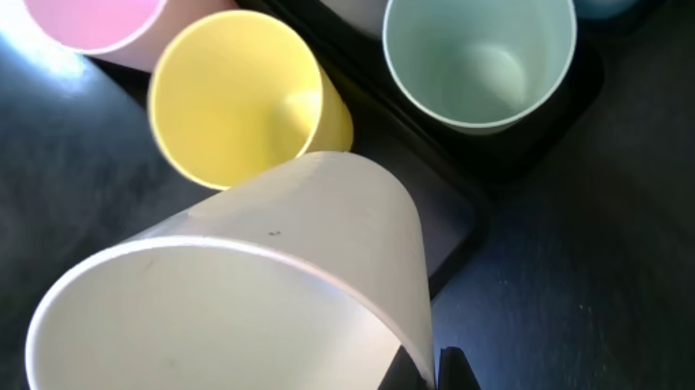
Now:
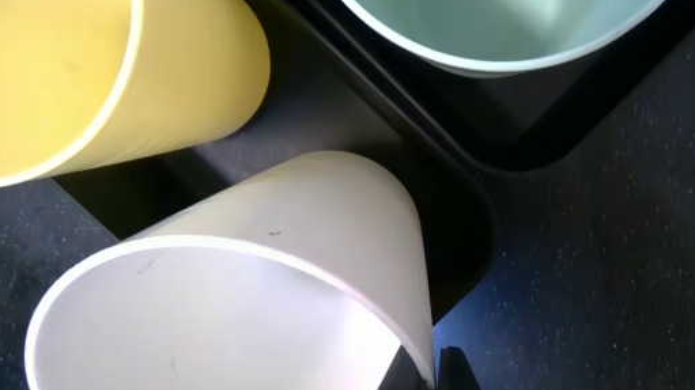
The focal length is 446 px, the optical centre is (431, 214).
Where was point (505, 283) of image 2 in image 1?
[508, 267]
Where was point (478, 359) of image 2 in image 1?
[492, 325]
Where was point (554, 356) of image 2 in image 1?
[547, 322]
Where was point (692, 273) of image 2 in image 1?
[640, 256]
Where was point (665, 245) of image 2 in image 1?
[618, 236]
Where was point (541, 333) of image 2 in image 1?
[537, 304]
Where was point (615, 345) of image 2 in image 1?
[591, 312]
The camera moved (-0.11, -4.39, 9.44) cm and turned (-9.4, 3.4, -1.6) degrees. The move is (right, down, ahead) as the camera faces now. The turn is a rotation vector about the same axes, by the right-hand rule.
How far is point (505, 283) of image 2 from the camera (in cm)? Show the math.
Match in image 1: (508, 267)
Lens distortion: small
With the camera's turn undone = (508, 267) rotated by (9.4, -3.4, 1.6) degrees = (480, 195)
Parallax in y = 195 - 283 = -88 px
Pixels from centre = 195 - 214 = -19 px
Depth = (focal length * move down - pixels from centre * move ahead) / parallax = (446 * (-4.39) - (-19) * 9.44) / (-88) = (-1957.94 - (-179.36)) / (-88) = -1778.58 / (-88) = 20.2 cm
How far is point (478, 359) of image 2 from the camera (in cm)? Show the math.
Match in image 1: (492, 325)
Lens distortion: small
With the camera's turn undone = (492, 325) rotated by (9.4, -3.4, 1.6) degrees = (462, 250)
Parallax in y = 250 - 359 = -109 px
Pixels from centre = 250 - 214 = 36 px
Depth = (focal length * move down - pixels from centre * move ahead) / parallax = (446 * (-4.39) - 36 * 9.44) / (-109) = (-1957.94 - 339.84) / (-109) = -2297.78 / (-109) = 21.1 cm
